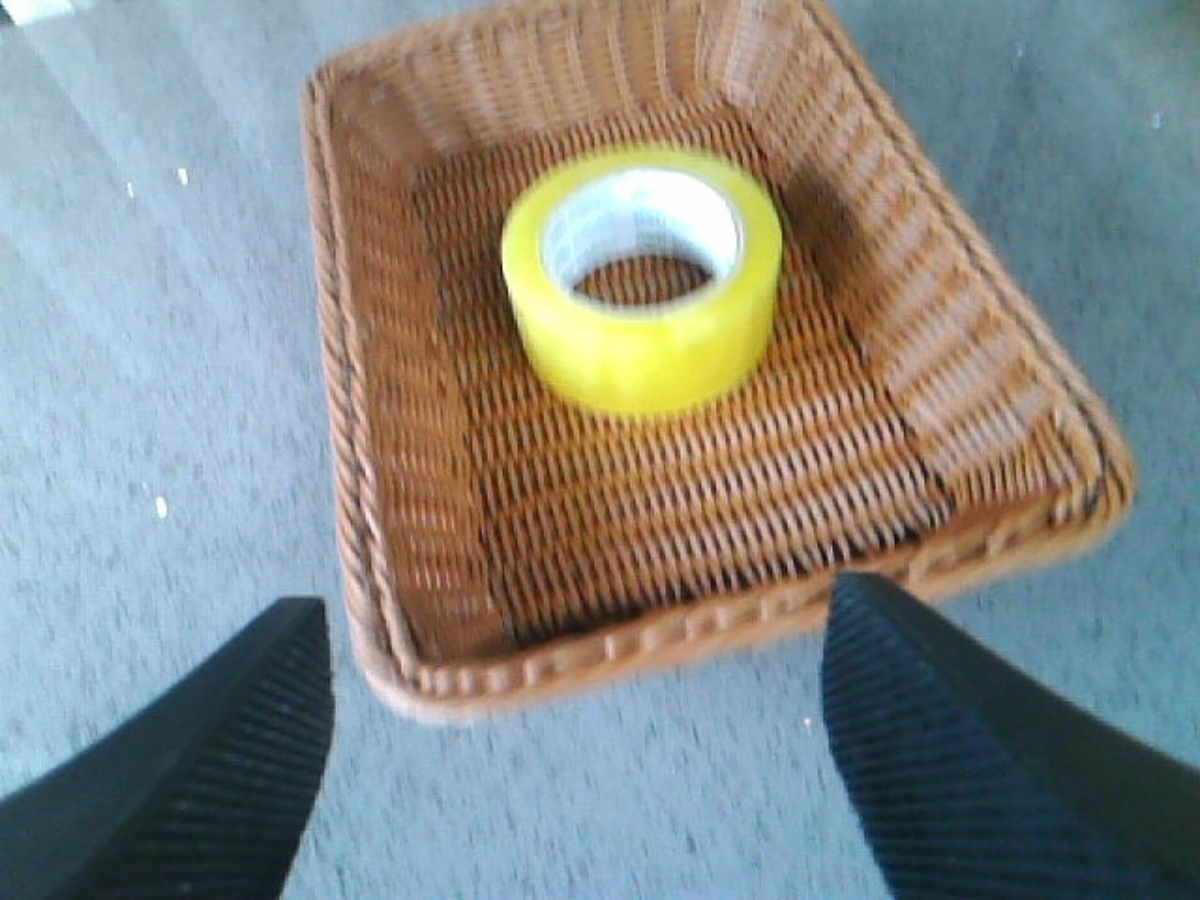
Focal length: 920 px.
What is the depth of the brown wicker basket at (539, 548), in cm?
33.1
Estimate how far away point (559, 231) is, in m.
0.376
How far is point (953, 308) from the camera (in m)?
0.335
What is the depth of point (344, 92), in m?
0.437
